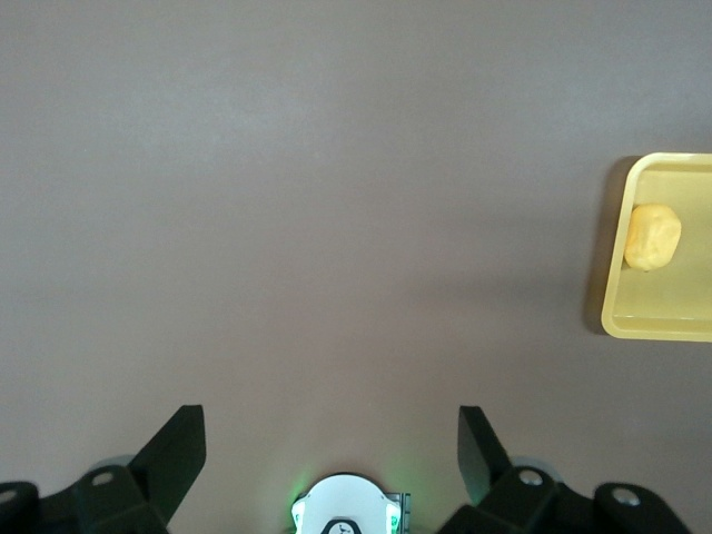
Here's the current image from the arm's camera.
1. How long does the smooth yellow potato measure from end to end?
9.2cm.
